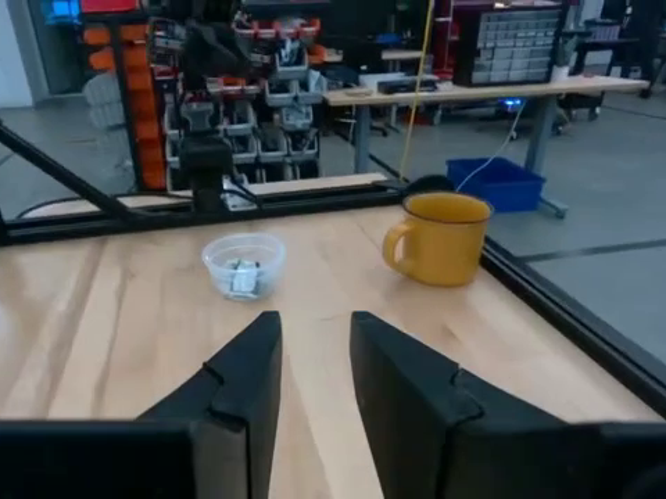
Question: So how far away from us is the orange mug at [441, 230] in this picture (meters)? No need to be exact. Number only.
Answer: 0.54

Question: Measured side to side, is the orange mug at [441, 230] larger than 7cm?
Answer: yes

